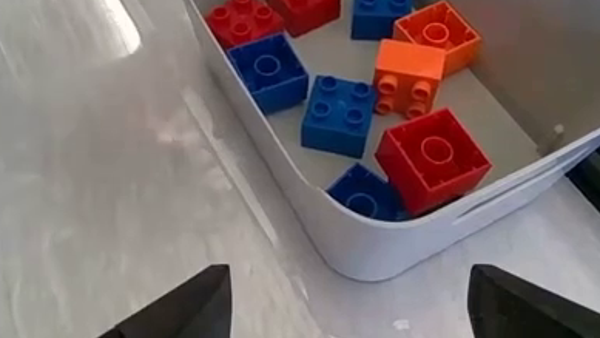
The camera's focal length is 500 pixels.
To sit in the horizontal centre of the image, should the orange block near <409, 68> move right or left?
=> left
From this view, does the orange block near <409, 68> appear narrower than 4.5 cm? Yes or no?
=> yes
